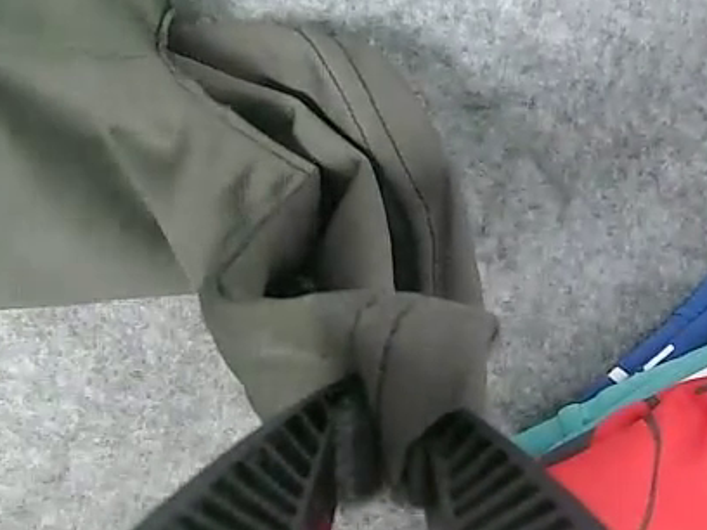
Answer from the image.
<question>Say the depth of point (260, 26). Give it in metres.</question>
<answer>0.243 m</answer>
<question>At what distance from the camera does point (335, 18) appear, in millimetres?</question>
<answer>250 mm</answer>
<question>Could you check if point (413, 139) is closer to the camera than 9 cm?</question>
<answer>nope</answer>
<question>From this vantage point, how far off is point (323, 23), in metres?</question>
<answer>0.250 m</answer>
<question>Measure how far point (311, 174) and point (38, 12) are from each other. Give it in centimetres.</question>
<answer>9.1 cm</answer>
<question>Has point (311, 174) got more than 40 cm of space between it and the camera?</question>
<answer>nope</answer>
